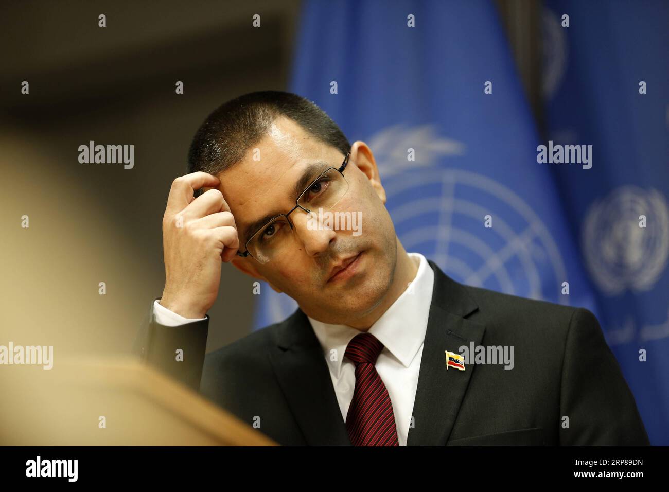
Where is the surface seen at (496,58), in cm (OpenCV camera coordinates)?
(68, -78, 269)

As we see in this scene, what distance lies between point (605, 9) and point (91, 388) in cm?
241

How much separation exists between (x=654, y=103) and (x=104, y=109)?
2.21 metres

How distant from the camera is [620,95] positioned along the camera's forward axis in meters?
2.57

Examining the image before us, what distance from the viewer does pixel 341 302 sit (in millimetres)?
2012

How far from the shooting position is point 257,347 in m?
2.30

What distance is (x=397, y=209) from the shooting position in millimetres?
2713

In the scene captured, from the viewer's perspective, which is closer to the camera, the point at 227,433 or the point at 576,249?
the point at 227,433

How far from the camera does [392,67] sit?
9.06ft

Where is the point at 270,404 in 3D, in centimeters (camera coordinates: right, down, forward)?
(-21, 53, 213)

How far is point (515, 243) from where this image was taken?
258 cm

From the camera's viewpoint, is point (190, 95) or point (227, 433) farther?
point (190, 95)

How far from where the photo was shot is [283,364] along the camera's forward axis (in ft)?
7.14

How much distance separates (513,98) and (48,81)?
192cm

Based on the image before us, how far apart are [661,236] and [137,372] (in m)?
2.09

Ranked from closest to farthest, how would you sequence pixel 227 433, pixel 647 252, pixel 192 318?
pixel 227 433, pixel 192 318, pixel 647 252

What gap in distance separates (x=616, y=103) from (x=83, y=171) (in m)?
2.16

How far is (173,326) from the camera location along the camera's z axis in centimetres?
188

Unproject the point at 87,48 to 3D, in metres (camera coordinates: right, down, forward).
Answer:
(-1.01, -0.81, 2.63)

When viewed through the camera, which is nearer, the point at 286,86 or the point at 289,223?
the point at 289,223

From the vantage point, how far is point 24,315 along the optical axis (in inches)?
97.6

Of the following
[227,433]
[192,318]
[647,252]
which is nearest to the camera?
[227,433]

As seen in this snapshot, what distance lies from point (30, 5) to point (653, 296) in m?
2.76
